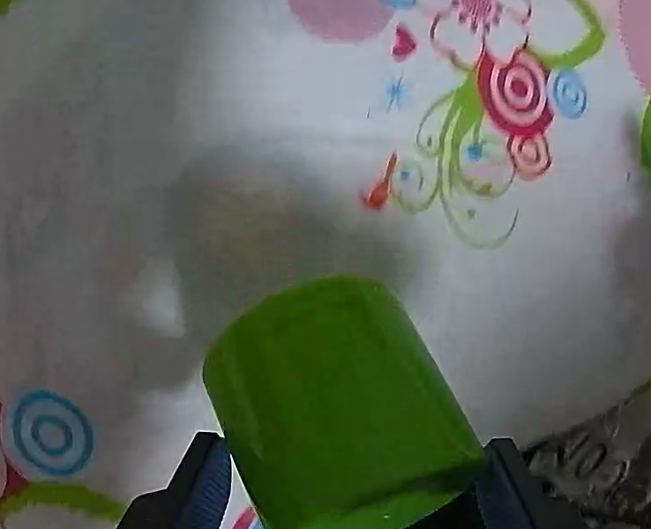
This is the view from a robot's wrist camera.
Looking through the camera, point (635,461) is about 0.318 metres away.
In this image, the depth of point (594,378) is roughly 0.186 metres.
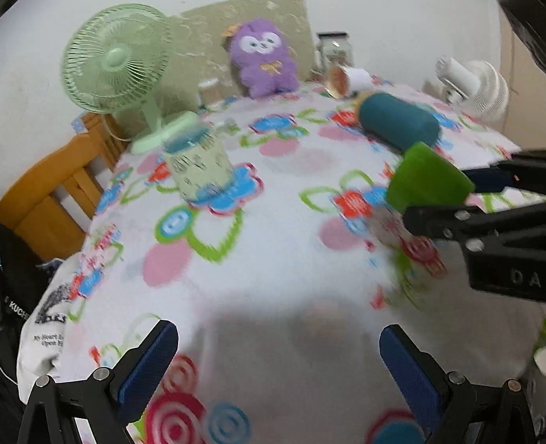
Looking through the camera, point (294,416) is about 0.101 metres away.
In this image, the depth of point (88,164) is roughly 0.528 metres.
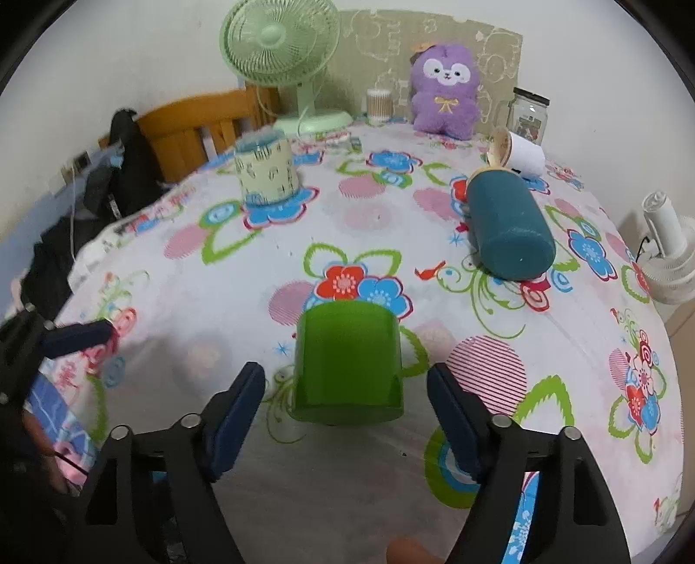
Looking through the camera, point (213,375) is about 0.148 metres away.
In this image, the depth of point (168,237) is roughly 0.249 metres.
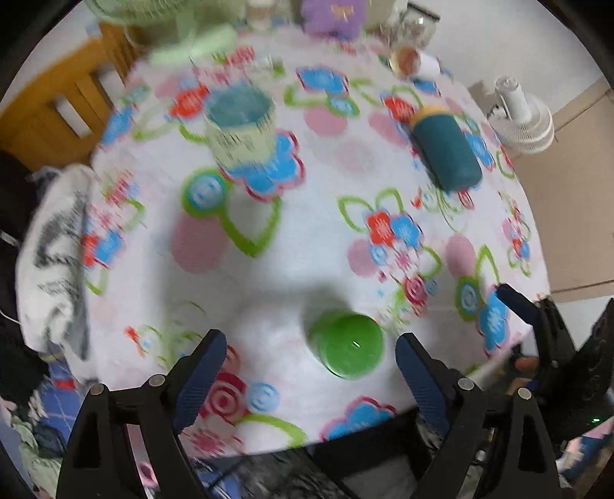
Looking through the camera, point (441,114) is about 0.214 metres away.
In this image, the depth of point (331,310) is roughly 0.209 metres.
